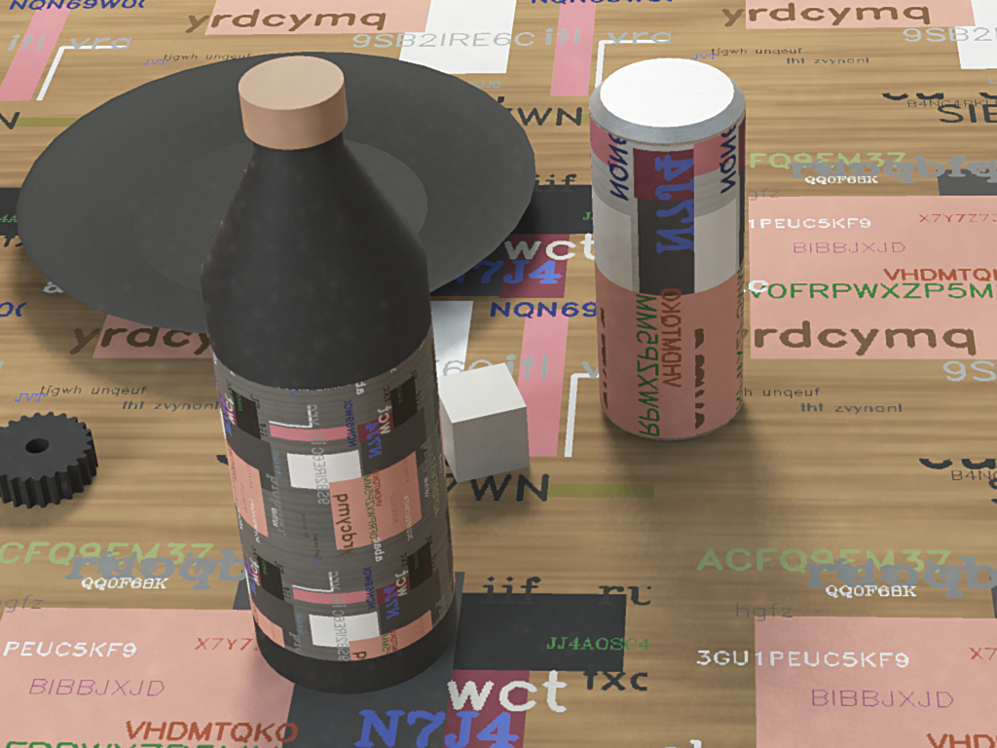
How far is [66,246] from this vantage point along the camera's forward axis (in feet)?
3.189

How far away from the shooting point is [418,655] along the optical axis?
2.562 ft

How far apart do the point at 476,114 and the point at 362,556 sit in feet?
1.099

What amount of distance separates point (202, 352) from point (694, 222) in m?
0.223

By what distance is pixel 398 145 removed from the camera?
1.038 m

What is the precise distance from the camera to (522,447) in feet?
2.827

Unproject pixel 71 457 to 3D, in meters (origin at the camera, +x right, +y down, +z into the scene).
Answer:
(-0.154, 0.030, 0.866)

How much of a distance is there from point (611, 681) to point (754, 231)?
0.872 ft

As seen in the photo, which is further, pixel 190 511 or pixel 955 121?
pixel 955 121

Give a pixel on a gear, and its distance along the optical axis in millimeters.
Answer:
[45, 460], 865 millimeters

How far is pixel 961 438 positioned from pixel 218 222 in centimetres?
32.6

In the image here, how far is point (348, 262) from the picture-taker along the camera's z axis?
691 mm

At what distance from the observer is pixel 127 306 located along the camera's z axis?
932 mm

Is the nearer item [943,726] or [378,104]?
[943,726]

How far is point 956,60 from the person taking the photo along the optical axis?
108.1 cm

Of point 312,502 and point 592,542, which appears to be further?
point 592,542

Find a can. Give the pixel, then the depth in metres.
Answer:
[669, 246], 0.818 metres

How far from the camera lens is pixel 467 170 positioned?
3.310 ft

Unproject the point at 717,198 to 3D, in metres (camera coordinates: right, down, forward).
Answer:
(0.074, -0.059, 0.812)
